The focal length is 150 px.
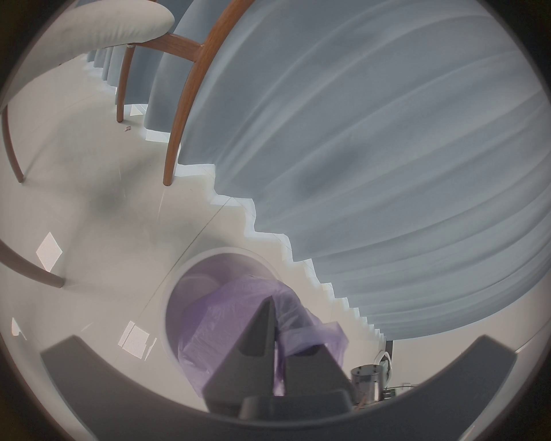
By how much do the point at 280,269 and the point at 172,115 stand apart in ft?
2.340

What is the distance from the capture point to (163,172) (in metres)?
0.404

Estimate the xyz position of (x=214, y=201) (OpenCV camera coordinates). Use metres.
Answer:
(-0.220, -0.072, 0.513)

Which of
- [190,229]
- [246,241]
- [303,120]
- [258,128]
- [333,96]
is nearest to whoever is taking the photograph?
[333,96]

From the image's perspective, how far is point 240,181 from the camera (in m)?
0.446

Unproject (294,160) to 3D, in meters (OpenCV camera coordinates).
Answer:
(0.055, -0.179, 0.412)

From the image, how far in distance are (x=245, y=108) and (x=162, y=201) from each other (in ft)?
1.183

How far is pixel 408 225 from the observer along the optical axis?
340 millimetres

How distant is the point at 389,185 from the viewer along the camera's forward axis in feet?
1.137

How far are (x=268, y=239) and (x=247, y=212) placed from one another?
0.146 m

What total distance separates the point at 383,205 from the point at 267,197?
1.275 ft

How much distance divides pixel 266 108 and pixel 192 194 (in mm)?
354

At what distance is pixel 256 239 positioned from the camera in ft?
1.902

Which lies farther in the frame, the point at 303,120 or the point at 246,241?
the point at 246,241

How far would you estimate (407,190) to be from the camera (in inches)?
13.30

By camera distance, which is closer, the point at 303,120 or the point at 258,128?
the point at 303,120

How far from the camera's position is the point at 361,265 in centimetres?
55.6

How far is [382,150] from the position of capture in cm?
26.0

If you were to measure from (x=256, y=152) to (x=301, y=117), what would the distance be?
135 millimetres

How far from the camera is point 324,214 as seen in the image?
19.53 inches

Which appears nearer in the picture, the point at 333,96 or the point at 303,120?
the point at 333,96

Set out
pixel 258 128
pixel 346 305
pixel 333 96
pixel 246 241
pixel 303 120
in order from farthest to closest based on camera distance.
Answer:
pixel 346 305, pixel 246 241, pixel 258 128, pixel 303 120, pixel 333 96

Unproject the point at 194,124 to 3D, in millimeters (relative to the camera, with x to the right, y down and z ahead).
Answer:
(-213, -255, 317)
